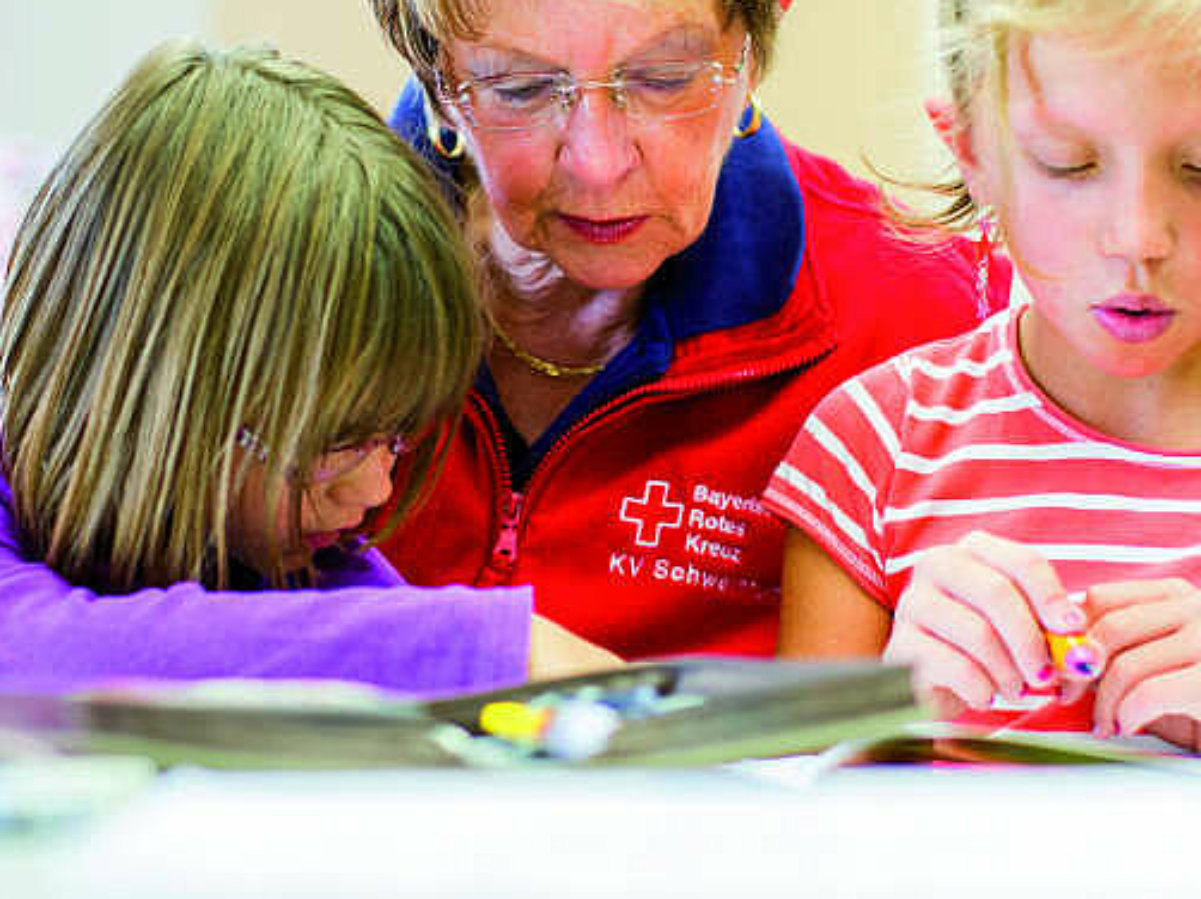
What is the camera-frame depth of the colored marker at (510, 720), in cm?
144.0
